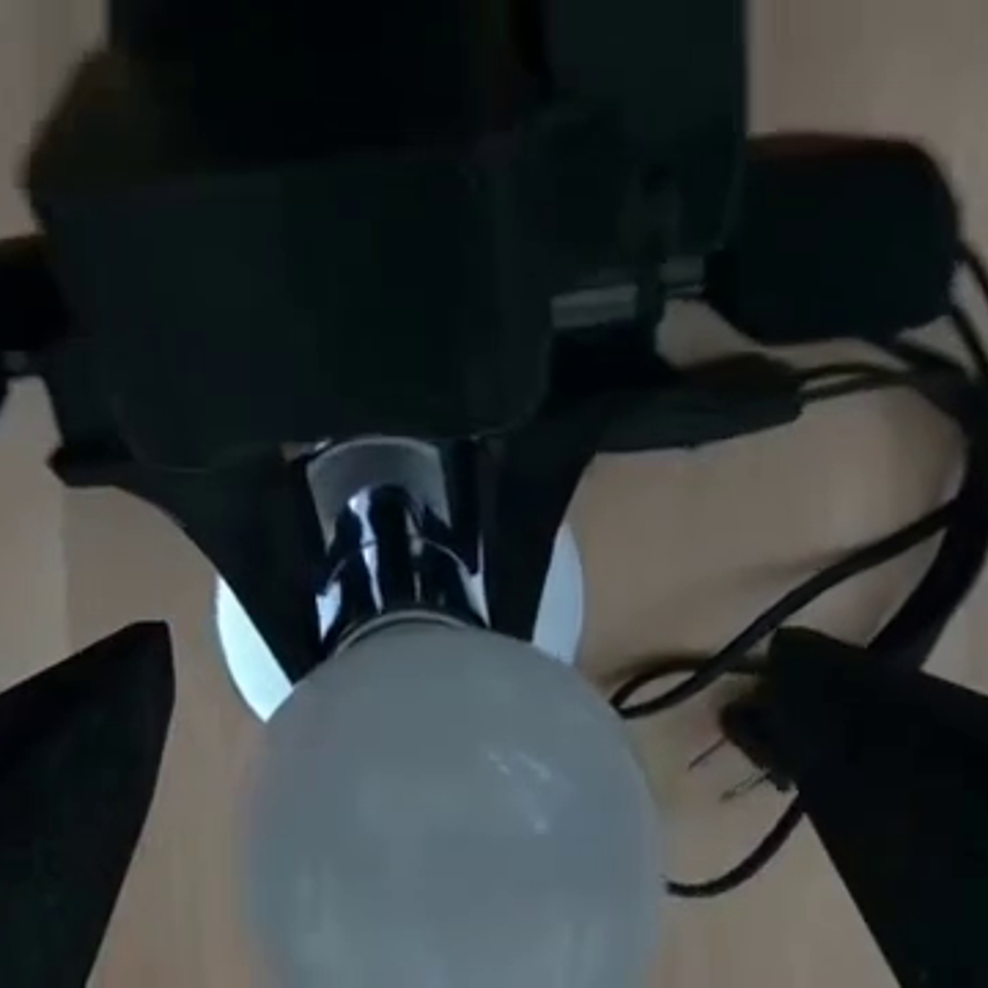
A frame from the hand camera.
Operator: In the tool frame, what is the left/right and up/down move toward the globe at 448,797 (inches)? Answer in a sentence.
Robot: That's 0.1 in to the left and 0.5 in down.
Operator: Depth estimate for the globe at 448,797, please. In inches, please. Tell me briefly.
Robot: About 4.0 in.
